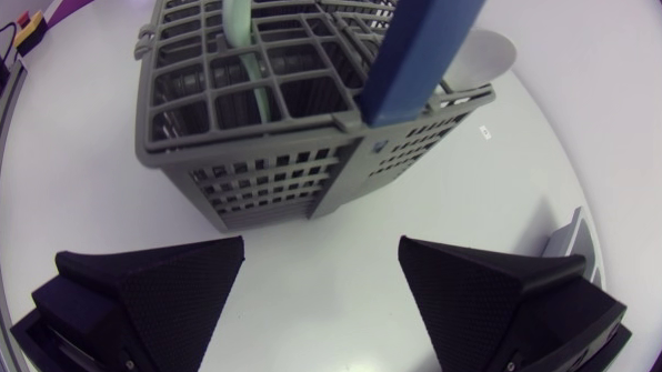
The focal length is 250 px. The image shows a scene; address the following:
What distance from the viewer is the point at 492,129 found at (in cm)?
27.8

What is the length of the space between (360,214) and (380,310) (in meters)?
0.074

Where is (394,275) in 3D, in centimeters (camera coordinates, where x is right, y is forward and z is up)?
(4.8, 17.9, -6.8)

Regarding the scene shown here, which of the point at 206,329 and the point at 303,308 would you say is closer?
the point at 206,329

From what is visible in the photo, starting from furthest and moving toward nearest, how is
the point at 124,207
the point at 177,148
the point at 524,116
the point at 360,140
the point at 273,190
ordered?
1. the point at 524,116
2. the point at 124,207
3. the point at 273,190
4. the point at 360,140
5. the point at 177,148

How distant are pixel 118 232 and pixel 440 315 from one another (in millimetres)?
207

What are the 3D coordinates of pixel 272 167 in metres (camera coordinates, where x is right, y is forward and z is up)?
(-0.021, 0.090, 0.007)

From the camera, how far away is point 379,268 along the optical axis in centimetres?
17.8

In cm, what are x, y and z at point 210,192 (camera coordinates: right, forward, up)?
(-4.9, 9.5, -0.3)

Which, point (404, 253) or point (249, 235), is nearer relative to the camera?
point (404, 253)

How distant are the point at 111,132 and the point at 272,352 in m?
0.228

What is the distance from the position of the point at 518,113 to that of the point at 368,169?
369 millimetres

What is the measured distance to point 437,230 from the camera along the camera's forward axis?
0.202 meters

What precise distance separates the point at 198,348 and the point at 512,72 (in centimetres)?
60.1

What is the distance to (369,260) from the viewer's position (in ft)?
0.587

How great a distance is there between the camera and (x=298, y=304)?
15.6cm

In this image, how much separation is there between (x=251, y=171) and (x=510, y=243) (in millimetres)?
266

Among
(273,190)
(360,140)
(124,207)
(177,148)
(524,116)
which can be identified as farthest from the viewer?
(524,116)

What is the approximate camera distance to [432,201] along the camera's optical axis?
211mm

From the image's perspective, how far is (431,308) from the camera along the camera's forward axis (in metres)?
0.074

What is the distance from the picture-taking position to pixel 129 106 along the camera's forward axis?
0.175 m

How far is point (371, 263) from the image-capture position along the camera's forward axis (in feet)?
0.585

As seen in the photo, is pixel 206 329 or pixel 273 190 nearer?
pixel 206 329
